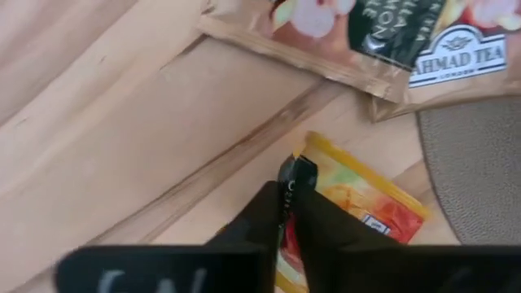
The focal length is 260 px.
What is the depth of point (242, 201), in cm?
9.8
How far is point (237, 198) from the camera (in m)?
0.097
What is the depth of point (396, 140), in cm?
9.3
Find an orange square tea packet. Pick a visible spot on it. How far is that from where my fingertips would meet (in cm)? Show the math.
Where the fingertips would meet: pixel (287, 194), depth ≈ 11.0 cm
Orange square tea packet: pixel (466, 72), depth ≈ 8.3 cm
Ahead = object depth - fingertip depth = 8.3 - 11.0 = -2.7 cm
Right of the fingertips ≈ 5.5 cm
Down from the fingertips ≈ -4.3 cm
Distance = sqrt(ahead^2 + right^2 + down^2) = sqrt((-2.7)^2 + 5.5^2 + (-4.3)^2) = 7.5 cm
